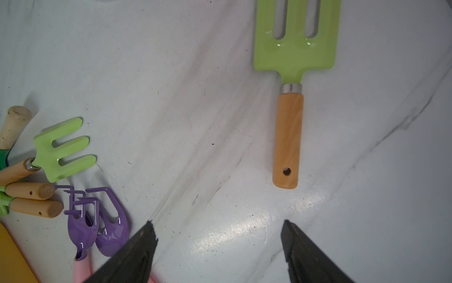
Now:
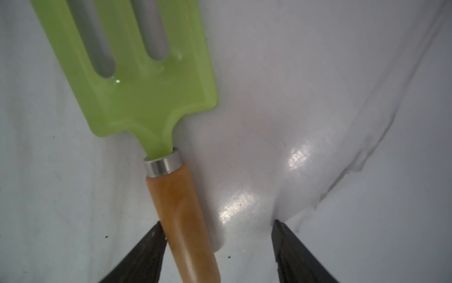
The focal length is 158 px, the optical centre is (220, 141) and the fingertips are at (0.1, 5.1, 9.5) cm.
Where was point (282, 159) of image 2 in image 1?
[358, 113]
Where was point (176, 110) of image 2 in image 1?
[308, 63]
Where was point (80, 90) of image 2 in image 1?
[259, 42]
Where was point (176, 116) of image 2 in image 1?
[307, 66]
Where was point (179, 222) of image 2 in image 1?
[295, 122]
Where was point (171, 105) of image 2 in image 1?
[306, 60]
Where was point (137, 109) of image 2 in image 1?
[286, 59]
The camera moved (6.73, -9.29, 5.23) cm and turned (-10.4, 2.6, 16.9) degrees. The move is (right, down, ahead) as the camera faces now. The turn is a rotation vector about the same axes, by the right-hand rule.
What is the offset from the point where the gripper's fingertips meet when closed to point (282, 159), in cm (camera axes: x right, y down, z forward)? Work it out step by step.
Same point in image 1: (358, 113)
Lens distortion: small
Without the rotation = (358, 113) rotated by (10.4, -2.6, -16.9) degrees = (337, 44)
Parallax in y = 44 - 159 = -115 px
Pixels from centre = 44 - 141 = -97 px
Depth = (focal length * move down - pixels from centre * move ahead) / parallax = (158 * (-9.29) - (-97) * 5.23) / (-115) = (-1467.82 - (-507.31)) / (-115) = -960.51 / (-115) = 8.4 cm
Right of the camera = (x - centre x) * depth / focal length = (282 - 220) * 8.4 / 158 = 3.3 cm
Down from the camera = (y - centre y) * depth / focal length = (159 - 141) * 8.4 / 158 = 1.0 cm
From the fingertips = (right, down, depth) - fingertips = (3.3, 1.0, 8.4) - (0.1, 5.1, 9.5) = (3.2, -4.1, -1.1) cm
Between the fingers? no
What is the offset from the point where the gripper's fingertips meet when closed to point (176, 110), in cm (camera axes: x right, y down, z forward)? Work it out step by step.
Same point in image 1: (308, 63)
Lens distortion: small
Without the rotation = (308, 63) rotated by (10.4, -2.6, -16.9) degrees = (276, 1)
Parallax in y = 1 - 110 = -109 px
Pixels from centre = 1 - 141 = -140 px
Depth = (focal length * move down - pixels from centre * move ahead) / parallax = (158 * (-9.29) - (-140) * 5.23) / (-109) = (-1467.82 - (-732.2)) / (-109) = -735.62 / (-109) = 6.7 cm
Right of the camera = (x - centre x) * depth / focal length = (176 - 220) * 6.7 / 158 = -1.9 cm
Down from the camera = (y - centre y) * depth / focal length = (110 - 141) * 6.7 / 158 = -1.3 cm
From the fingertips = (right, down, depth) - fingertips = (-1.9, -1.3, 6.7) - (0.1, 5.1, 9.5) = (-2.0, -6.4, -2.8) cm
Between the fingers? no
